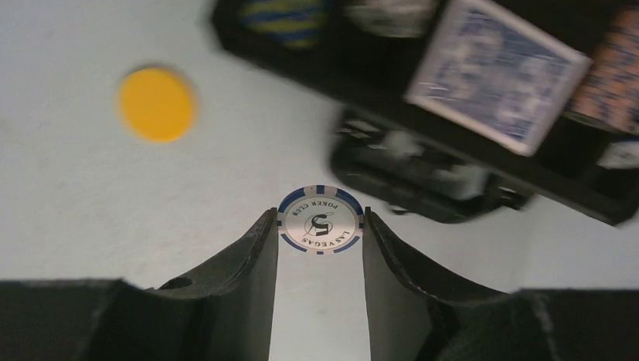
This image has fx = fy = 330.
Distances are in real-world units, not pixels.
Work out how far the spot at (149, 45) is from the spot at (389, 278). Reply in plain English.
roughly 223 mm
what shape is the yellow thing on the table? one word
round
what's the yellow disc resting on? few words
on the pale tabletop
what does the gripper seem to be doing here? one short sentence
It seems to be picking up or moving a poker chip.
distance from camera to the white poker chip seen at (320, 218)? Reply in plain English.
Roughly 148 mm from the viewpoint.
